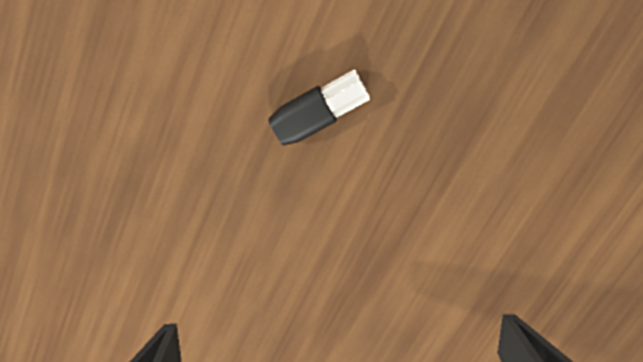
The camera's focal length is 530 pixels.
[INFO] range the plug @ (316, 108) to the spot at (84, 17): 9 centimetres
[INFO] the spot at (625, 285)/the plug @ (316, 108) farther from lens: The spot at (625, 285)
[INFO] distance camera to the spot at (344, 178): 22 centimetres
[INFO] camera depth of the spot at (84, 17): 20 centimetres
[INFO] camera depth of the spot at (23, 22): 20 centimetres
[INFO] the spot at (385, 172) camera depth: 22 centimetres
